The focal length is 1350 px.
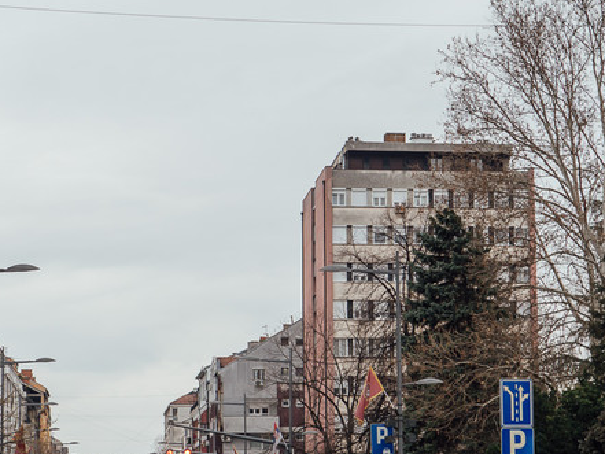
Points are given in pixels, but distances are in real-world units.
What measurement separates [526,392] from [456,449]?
28361 mm

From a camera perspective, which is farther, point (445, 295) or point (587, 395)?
point (445, 295)

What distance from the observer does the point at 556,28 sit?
44461 mm

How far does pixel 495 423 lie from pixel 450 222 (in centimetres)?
1105

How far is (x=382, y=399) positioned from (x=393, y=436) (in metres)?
19.1

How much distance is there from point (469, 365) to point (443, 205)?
1249 cm

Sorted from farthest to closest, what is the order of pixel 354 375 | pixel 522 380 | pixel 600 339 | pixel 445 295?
1. pixel 354 375
2. pixel 445 295
3. pixel 600 339
4. pixel 522 380

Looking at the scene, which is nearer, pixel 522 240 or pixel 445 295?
pixel 522 240

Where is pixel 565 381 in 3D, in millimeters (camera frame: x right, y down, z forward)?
(8990, 5289, 45937)

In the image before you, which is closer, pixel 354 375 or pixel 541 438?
pixel 541 438

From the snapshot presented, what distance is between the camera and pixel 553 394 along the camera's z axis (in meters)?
47.5

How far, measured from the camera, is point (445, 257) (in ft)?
190

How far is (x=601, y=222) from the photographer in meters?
45.5

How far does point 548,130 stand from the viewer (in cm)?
4483

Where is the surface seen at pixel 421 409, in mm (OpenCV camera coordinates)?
(4179, 6387, 47181)

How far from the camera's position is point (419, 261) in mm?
58374

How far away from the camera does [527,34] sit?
146 ft

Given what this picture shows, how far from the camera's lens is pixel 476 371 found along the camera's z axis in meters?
44.9

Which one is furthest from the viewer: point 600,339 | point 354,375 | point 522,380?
point 354,375

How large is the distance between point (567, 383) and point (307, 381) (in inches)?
997

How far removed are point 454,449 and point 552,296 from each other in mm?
11788

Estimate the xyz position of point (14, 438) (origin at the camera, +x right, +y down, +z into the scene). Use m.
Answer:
(-15.18, 11.14, 71.35)

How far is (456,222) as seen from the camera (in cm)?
5767
